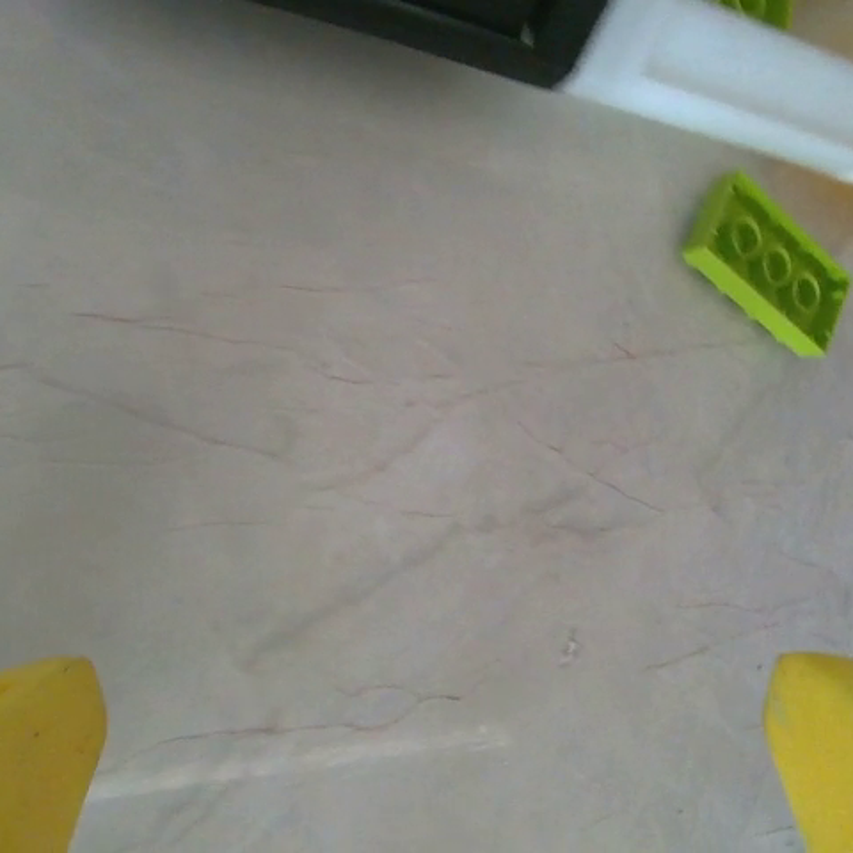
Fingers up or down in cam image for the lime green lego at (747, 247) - Up
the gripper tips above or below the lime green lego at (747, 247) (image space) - Below
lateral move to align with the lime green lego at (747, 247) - Right by 104 mm
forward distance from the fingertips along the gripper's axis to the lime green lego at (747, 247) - 161 mm
